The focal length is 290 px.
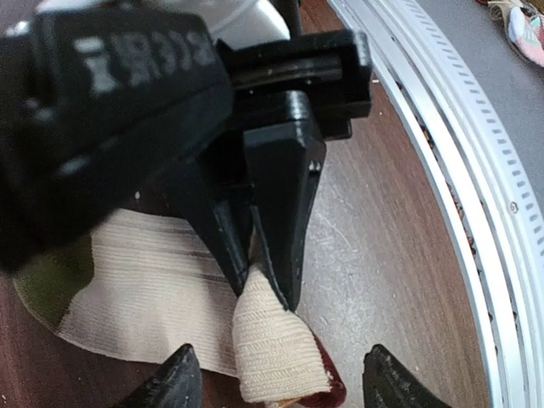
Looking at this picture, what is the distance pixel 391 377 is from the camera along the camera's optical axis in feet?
0.226

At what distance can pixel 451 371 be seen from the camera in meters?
0.145

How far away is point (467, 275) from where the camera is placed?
16.6 centimetres

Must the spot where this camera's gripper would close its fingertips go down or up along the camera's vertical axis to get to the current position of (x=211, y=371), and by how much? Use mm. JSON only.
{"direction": "down", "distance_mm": 28}

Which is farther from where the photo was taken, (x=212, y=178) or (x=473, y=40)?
(x=473, y=40)

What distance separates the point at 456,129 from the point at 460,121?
0.012 m

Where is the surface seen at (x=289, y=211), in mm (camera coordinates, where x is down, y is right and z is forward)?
(0, 3, 96)

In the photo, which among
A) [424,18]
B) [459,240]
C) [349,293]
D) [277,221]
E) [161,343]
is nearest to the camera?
[277,221]

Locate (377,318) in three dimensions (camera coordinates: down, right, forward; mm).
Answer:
(61, 56, 150)

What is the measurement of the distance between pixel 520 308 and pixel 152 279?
0.265 meters

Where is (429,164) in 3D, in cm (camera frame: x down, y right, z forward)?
(-3.5, 10.9, 18.7)

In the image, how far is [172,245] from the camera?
0.475ft

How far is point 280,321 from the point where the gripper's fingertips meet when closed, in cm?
1.6

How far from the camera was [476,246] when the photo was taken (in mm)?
175

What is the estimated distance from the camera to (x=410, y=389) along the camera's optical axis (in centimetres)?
6.1

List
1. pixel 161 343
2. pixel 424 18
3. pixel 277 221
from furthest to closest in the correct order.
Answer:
pixel 424 18, pixel 161 343, pixel 277 221

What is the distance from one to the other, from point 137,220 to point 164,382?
0.101 m

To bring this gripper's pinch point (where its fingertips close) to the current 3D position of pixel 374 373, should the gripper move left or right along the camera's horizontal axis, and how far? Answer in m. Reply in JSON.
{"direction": "right", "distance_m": 0.031}

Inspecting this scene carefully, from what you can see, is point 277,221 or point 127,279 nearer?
point 277,221

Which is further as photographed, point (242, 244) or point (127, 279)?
point (127, 279)

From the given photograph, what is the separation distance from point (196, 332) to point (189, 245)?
0.046 metres

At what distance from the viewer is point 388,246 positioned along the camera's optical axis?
0.537ft

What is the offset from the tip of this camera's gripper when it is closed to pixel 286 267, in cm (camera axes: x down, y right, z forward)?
(-3.2, 0.1, 1.4)

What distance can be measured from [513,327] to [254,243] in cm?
21.3

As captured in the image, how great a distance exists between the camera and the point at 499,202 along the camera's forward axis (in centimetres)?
18.7

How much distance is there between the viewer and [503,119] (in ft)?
0.720

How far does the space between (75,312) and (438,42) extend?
0.385 metres
